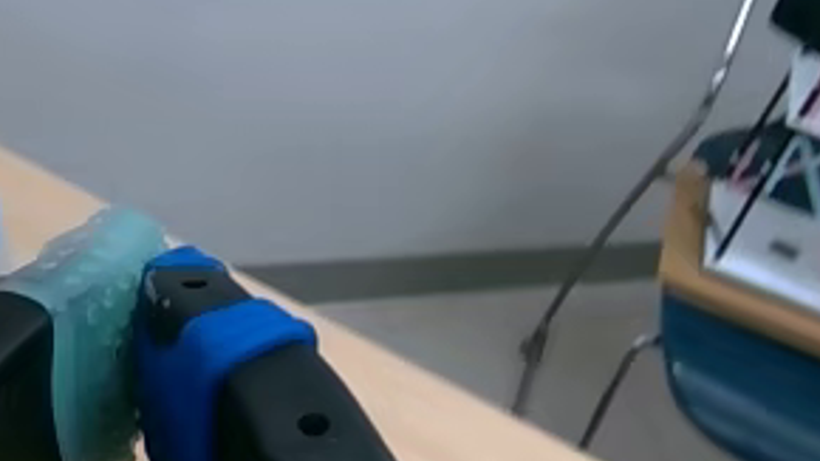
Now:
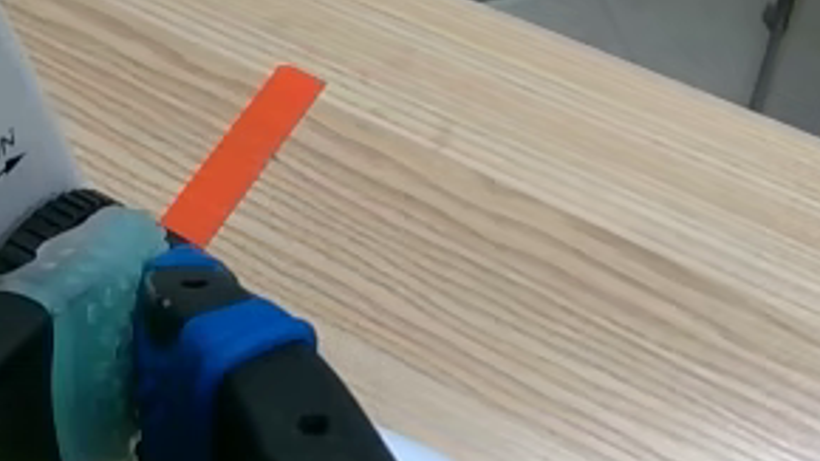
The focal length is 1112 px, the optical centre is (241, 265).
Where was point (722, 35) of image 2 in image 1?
[486, 360]
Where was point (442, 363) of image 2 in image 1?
out of view
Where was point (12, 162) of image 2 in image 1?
hidden
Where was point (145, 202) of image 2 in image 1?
hidden
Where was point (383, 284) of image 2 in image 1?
out of view
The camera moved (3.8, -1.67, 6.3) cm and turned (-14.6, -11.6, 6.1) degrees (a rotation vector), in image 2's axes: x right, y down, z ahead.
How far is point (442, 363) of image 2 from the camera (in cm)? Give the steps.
Same point in image 1: out of view, so can't triangulate
Depth by eye ~ 35.8 cm
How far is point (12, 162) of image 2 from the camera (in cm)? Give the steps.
Same point in image 1: hidden, so can't triangulate
Depth by eye ~ 18.0 cm
